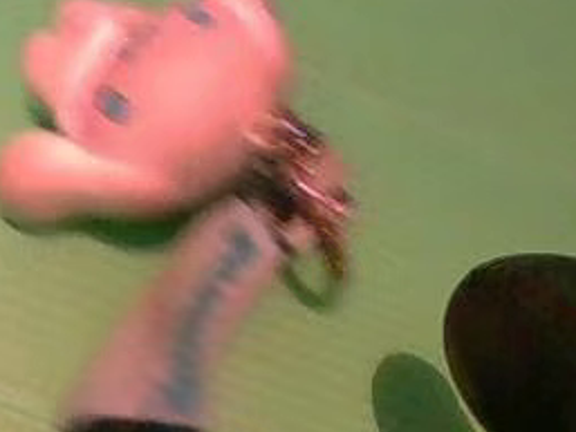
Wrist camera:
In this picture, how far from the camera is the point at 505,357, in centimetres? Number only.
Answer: 9.9
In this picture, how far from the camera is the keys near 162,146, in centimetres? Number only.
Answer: 11.7
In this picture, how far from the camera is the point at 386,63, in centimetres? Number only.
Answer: 17.1
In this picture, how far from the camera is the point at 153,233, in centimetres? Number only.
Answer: 13.4
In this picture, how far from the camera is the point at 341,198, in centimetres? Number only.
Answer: 13.5
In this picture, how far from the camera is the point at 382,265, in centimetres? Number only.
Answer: 14.5
